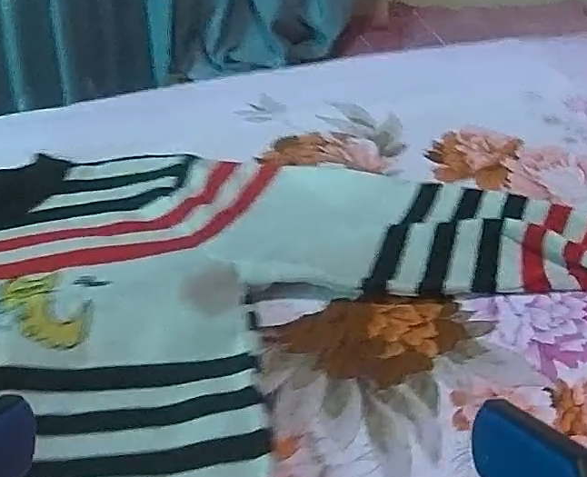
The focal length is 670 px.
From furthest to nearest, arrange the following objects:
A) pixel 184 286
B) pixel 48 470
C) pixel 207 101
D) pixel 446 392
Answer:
1. pixel 207 101
2. pixel 184 286
3. pixel 446 392
4. pixel 48 470

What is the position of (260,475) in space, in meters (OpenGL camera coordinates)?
(-0.016, -0.121, -0.331)

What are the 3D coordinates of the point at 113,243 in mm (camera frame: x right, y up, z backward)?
(-140, -3, -515)

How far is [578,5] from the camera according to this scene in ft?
6.299

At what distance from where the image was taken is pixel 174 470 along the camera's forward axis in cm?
33.5

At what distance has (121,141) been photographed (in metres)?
0.671

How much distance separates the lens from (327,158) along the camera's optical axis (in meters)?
0.625

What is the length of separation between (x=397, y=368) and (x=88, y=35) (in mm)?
1528

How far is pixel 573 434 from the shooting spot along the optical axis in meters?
0.352

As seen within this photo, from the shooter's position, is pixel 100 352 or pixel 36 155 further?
pixel 36 155

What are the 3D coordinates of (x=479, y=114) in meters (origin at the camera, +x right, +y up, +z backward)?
(0.196, 0.131, -0.688)

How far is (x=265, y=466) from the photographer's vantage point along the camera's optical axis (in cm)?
33.5

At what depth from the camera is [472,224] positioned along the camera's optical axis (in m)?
0.494

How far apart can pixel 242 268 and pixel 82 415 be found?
0.519ft

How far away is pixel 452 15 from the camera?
6.042ft

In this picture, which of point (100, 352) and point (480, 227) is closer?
point (100, 352)

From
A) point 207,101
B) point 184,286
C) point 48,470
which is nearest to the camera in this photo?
point 48,470

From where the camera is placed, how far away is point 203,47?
171.6 centimetres

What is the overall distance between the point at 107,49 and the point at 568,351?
5.153 feet

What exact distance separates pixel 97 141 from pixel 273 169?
0.658 feet

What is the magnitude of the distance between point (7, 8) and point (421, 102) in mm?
1296

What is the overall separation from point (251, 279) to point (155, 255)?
8.0 centimetres
